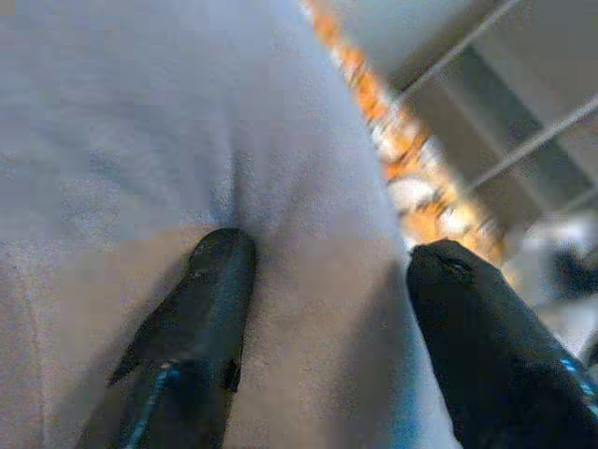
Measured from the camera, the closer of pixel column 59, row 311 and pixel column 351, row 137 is pixel column 59, row 311.
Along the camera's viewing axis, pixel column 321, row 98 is 110 millimeters out.
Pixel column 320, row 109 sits 110 millimeters from the camera.
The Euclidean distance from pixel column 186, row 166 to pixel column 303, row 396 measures 65 millimeters.
